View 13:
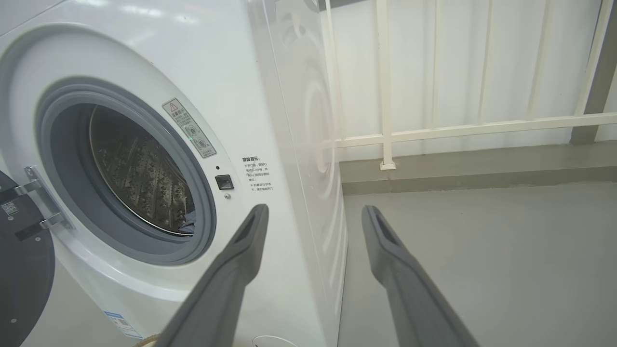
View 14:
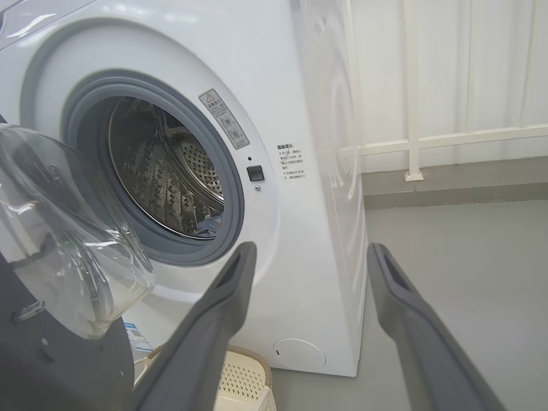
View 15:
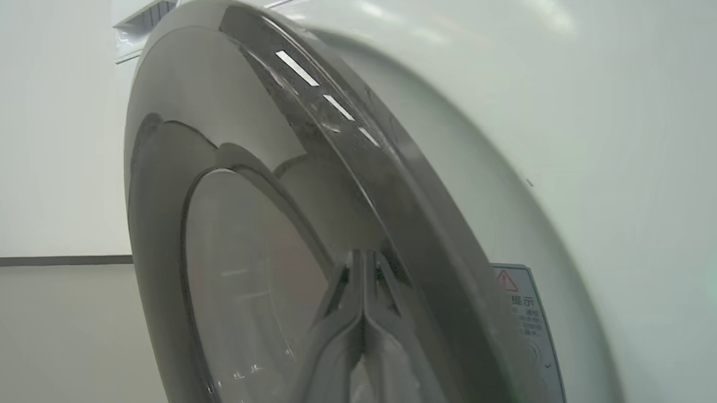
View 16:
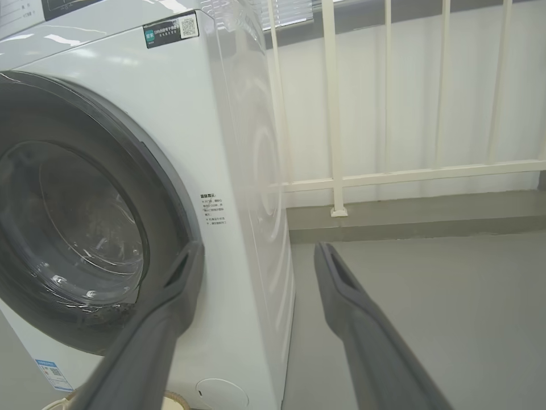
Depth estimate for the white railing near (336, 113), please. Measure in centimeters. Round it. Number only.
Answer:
107
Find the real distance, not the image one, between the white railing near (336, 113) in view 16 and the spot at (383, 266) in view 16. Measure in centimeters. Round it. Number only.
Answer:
58
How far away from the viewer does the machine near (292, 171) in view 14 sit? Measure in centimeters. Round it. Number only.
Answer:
36
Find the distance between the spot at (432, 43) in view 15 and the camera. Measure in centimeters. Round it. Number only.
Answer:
15
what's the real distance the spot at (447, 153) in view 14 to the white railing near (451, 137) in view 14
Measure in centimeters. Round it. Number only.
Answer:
13
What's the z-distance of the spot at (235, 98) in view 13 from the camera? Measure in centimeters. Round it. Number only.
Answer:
25
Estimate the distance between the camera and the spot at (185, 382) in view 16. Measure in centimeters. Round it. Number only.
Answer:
52
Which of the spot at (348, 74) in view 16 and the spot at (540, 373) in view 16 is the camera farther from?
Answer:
spot at (348, 74) in view 16
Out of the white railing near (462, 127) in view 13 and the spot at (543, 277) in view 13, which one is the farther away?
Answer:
white railing near (462, 127) in view 13
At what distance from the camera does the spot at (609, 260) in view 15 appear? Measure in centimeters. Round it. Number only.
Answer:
12
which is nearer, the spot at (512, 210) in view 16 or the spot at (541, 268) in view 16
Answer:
spot at (541, 268) in view 16
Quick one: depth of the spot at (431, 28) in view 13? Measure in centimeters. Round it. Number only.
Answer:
86
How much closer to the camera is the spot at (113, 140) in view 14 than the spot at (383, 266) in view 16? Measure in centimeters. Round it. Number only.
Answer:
44
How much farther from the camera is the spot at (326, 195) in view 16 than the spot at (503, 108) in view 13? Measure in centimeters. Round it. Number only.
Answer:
32
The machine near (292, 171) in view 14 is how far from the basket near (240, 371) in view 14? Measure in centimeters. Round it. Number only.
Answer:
39
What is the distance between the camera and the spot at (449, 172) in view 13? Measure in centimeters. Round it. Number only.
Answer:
98
